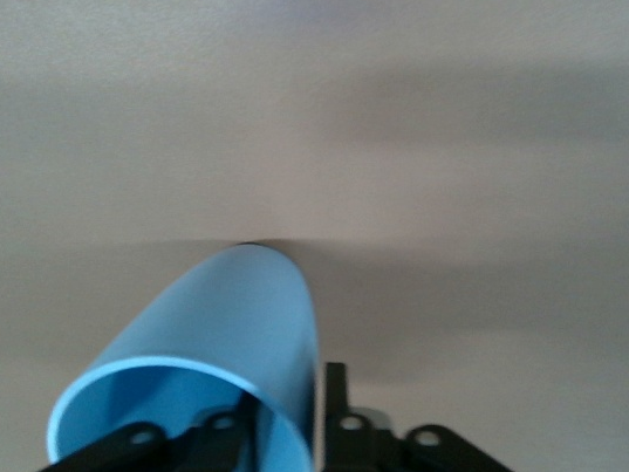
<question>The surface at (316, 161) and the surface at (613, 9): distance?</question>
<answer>13.1 cm</answer>
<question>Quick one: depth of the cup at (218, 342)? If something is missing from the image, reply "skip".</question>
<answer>12.8 cm</answer>
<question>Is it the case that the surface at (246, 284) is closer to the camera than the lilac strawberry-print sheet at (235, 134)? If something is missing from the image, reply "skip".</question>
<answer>skip</answer>
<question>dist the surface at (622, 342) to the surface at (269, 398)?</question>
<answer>19.7 cm</answer>
